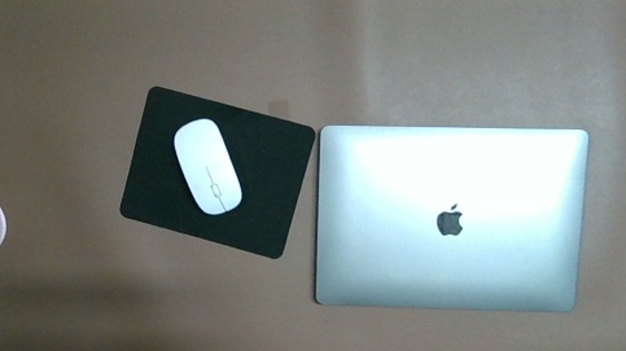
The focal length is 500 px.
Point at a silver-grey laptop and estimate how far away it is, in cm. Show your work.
Pixel: (440, 218)
Opposite edges: (319, 214), (580, 220)
Size in pixels = √((580 − 319)² + (220 − 214)²) = 261 px
Physical size ≈ 29.9 cm
Distance from the camera = focal length × physical size ÷ size in pixels = 500 × 29.9 ÷ 261 = 57.3 cm
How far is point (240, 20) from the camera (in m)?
0.583
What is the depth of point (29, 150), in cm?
61.8
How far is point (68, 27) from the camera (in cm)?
59.8
